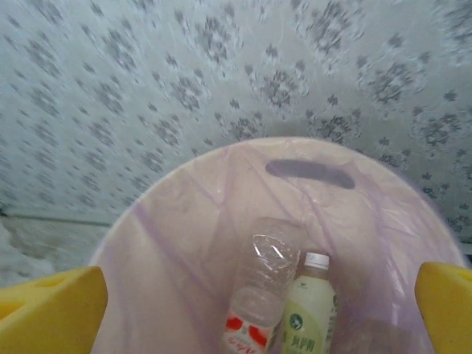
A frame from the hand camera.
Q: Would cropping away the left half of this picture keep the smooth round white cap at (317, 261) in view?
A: yes
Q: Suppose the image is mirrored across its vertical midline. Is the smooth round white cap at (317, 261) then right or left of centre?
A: left
